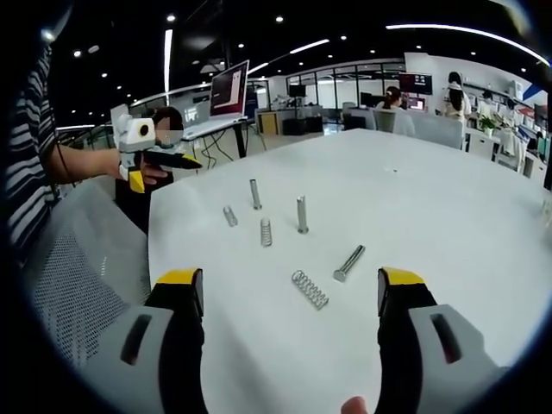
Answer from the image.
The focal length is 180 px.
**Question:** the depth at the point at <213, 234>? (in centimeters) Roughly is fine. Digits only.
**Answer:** 31

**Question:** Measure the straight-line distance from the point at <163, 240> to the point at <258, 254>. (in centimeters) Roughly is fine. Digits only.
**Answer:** 20

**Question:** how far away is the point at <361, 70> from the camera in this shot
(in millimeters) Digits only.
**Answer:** 4205

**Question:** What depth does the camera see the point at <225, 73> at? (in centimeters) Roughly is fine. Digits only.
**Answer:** 70

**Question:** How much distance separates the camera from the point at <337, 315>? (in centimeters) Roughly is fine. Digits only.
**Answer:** 16

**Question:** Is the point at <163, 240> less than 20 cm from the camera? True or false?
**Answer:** false

